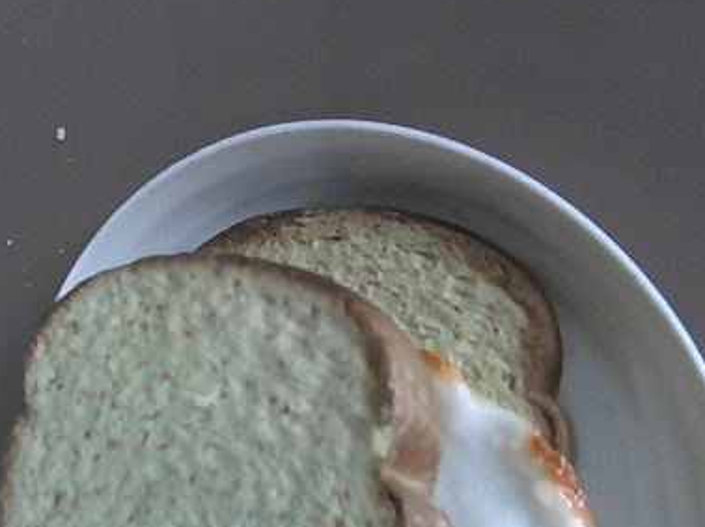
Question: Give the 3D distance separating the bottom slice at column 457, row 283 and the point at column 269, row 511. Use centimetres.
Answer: 8.1

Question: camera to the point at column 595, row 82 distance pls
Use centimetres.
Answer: 21.1

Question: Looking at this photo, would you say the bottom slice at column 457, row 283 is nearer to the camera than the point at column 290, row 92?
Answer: Yes

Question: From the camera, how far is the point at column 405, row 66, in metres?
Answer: 0.231

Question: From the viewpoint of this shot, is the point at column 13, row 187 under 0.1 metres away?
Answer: No

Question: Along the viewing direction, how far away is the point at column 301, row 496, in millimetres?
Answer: 139

